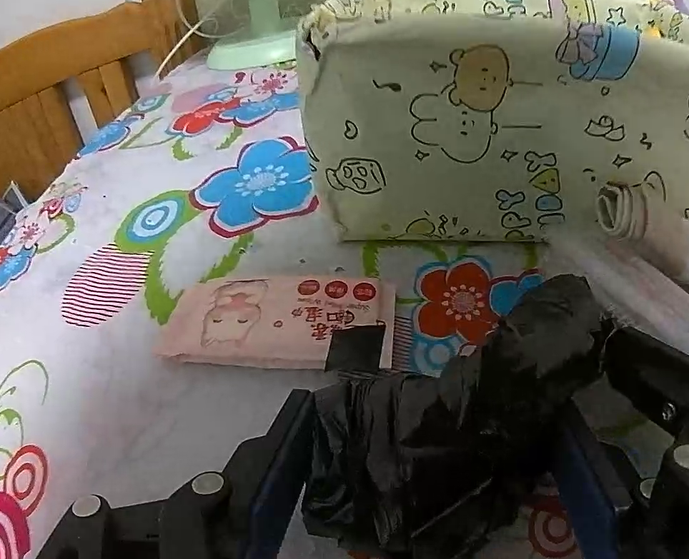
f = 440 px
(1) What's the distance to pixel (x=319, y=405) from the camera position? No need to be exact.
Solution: Maybe 4in.
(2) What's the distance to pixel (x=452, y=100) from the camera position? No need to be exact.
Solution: Maybe 5in.
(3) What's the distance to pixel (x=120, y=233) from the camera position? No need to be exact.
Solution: Maybe 9in.
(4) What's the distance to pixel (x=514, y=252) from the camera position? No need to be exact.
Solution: Maybe 7in.
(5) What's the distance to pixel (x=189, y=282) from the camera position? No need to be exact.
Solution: Maybe 8in.
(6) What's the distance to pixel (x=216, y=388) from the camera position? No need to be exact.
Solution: Maybe 6in.
